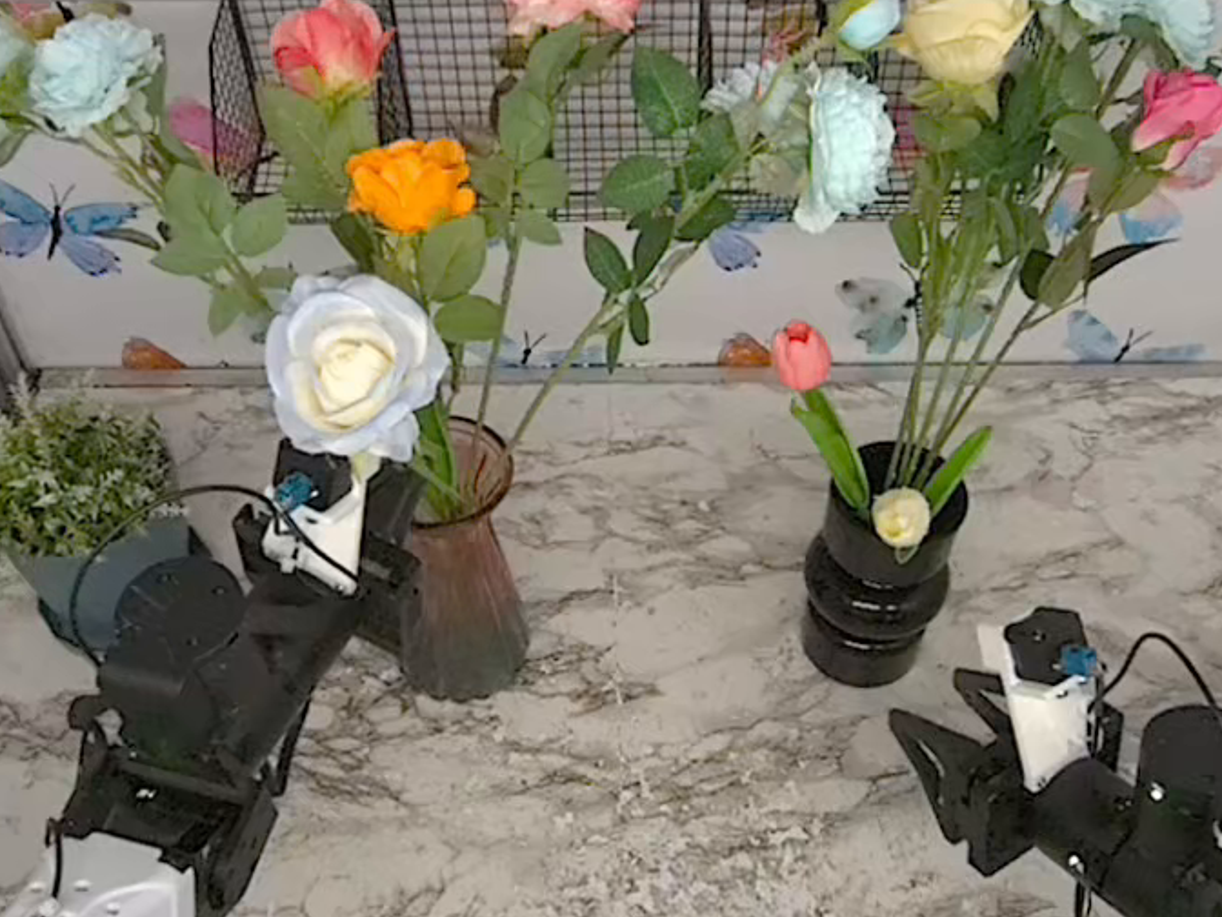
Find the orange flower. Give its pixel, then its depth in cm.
(411, 184), 81.4 cm
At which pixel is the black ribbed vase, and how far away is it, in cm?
(882, 548), 78.8 cm
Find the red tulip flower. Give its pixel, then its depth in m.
(804, 357), 0.823 m
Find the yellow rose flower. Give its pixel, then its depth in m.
(959, 33), 0.785 m
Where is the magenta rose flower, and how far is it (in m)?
(1182, 108), 0.782 m
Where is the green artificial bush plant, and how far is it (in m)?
(57, 477), 0.934 m
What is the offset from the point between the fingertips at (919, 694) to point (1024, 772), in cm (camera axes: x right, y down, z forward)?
3.2, 2.7, -9.9
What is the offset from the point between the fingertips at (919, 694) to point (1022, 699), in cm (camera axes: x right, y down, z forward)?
2.8, -1.2, -10.9
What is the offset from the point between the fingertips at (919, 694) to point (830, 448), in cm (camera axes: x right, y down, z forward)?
-3.8, -14.8, 8.9
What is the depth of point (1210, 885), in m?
0.619
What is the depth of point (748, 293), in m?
1.197
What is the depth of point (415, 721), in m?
1.012
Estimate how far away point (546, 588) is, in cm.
110.2
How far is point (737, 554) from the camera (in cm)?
111.2
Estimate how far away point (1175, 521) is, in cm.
113.2
